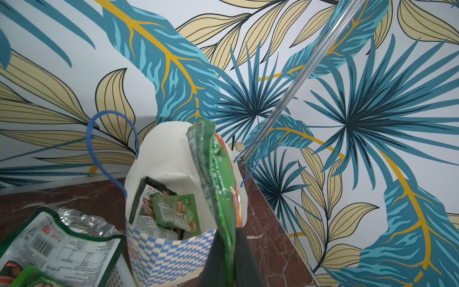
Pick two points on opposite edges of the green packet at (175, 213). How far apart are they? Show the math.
Real size ≈ 13.5 cm
Edge pixels: (154, 213), (197, 214)
Apparent size = √((197 - 154)² + (214 - 213)²) = 43 px
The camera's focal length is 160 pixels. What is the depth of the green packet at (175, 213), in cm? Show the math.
Depth = focal length · real size / apparent size = 160 · 13.5 / 43 = 50.2 cm
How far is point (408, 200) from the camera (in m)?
0.47
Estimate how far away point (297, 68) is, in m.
0.66
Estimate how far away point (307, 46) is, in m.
0.61
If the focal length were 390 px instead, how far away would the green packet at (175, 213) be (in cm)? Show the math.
Depth = focal length · real size / apparent size = 390 · 13.5 / 43 = 122.4 cm
